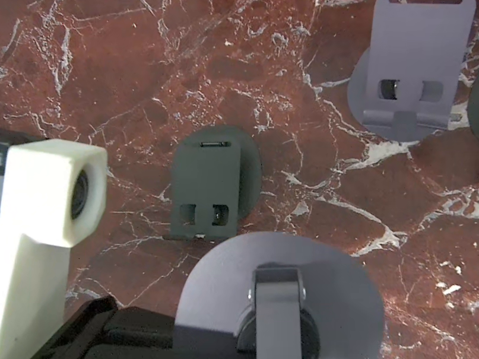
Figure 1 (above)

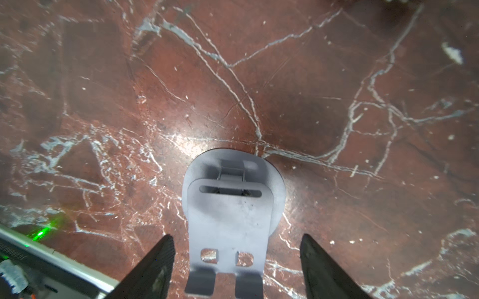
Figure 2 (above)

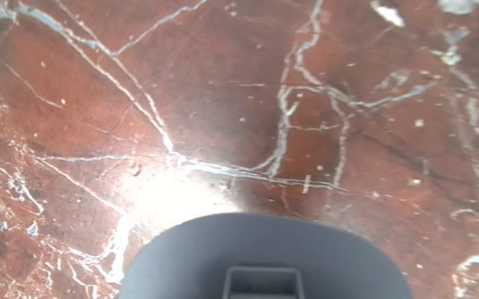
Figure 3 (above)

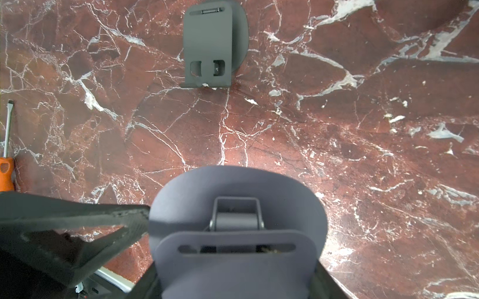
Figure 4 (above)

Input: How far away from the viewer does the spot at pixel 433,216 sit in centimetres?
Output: approximately 19.6 cm
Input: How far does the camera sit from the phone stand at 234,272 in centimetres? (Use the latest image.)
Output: approximately 7.6 cm
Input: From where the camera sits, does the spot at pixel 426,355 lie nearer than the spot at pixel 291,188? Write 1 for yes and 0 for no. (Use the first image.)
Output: 1
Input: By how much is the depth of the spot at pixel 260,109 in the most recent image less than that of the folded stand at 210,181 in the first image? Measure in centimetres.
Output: 10.5 cm
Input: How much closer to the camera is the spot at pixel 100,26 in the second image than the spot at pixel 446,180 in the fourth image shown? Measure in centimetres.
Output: 8.0 cm
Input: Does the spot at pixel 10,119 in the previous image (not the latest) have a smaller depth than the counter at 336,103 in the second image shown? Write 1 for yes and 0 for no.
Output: 0
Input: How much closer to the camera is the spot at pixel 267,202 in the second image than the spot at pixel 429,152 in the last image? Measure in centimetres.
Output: 7.6 cm
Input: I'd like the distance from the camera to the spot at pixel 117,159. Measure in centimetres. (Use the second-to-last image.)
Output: approximately 17.6 cm
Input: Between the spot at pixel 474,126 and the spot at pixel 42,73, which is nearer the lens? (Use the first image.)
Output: the spot at pixel 474,126
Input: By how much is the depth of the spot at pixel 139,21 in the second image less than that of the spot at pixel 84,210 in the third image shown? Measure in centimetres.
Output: 7.8 cm
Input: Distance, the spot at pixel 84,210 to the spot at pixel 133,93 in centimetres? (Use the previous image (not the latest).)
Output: approximately 6.7 cm
